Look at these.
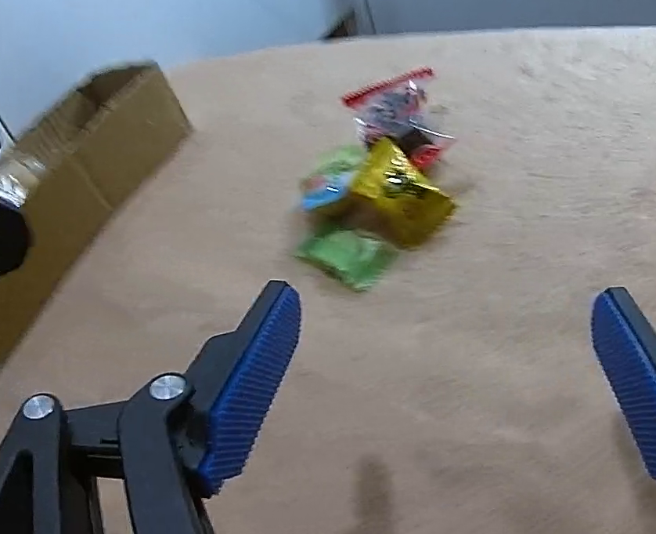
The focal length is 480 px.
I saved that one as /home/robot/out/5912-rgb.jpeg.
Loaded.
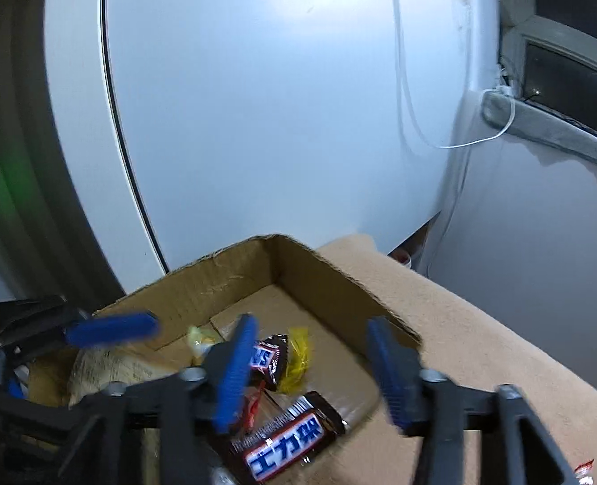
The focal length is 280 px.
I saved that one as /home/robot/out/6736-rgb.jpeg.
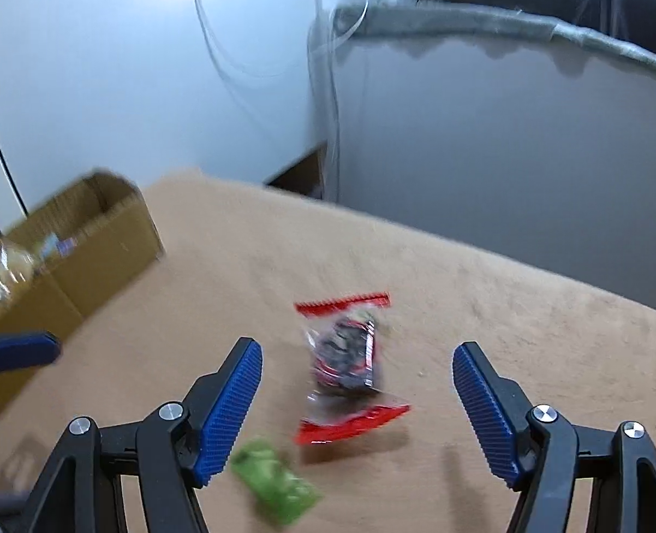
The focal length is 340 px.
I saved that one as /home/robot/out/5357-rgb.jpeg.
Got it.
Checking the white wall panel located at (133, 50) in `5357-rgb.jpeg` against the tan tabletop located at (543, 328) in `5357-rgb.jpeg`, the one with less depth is the tan tabletop.
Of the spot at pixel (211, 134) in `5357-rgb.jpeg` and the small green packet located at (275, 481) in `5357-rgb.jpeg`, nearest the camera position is the small green packet located at (275, 481) in `5357-rgb.jpeg`.
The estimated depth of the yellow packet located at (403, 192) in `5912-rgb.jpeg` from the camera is 203 mm.
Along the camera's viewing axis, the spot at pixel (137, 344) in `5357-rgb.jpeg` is 210 mm out.
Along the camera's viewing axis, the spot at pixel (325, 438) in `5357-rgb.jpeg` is 140 mm out.
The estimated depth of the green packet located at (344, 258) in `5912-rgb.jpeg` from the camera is 214 mm.
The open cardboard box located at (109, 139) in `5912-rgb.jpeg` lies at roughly 314 mm from the camera.
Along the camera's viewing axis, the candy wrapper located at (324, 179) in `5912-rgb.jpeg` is 233 mm out.
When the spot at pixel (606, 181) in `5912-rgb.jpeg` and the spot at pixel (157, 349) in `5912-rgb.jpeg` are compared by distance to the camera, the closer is the spot at pixel (606, 181) in `5912-rgb.jpeg`.
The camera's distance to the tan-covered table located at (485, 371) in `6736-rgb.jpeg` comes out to 175 mm.
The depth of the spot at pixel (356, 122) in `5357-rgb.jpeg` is 688 mm.
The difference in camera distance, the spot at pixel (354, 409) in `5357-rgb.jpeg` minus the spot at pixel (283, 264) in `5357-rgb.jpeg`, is -109 mm.
